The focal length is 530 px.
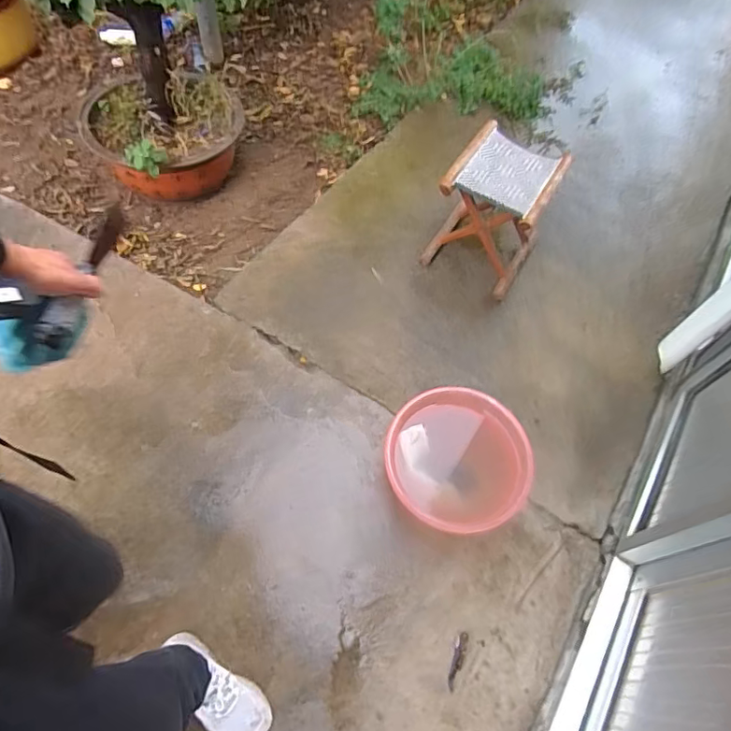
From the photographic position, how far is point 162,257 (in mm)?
1574

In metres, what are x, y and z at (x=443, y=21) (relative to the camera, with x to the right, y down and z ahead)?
(0.333, -1.466, 2.267)

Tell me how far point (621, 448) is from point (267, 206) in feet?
4.120

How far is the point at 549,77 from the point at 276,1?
111.5 centimetres

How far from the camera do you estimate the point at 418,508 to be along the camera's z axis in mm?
1146

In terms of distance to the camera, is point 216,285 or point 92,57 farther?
point 92,57

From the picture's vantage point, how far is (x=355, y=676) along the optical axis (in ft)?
3.503

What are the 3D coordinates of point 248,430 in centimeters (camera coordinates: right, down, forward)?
(-28.6, 15.9, 129.7)

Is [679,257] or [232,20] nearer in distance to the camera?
[679,257]

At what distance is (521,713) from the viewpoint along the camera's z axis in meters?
1.048

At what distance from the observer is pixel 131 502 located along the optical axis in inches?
47.00

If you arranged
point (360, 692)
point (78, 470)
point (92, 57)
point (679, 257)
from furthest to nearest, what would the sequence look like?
point (92, 57)
point (679, 257)
point (78, 470)
point (360, 692)

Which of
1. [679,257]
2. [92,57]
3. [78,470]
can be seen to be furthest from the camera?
[92,57]

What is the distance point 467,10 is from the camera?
2255 millimetres

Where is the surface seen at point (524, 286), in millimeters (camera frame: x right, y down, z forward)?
(471, -234, 1572)

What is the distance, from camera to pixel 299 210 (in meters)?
1.690

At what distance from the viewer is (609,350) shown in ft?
4.895

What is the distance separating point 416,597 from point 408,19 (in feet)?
7.114

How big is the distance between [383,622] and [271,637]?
0.767 ft

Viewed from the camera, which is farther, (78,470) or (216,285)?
(216,285)

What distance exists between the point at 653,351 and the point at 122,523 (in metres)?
1.439

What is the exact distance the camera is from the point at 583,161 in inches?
72.84

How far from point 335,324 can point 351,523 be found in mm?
538
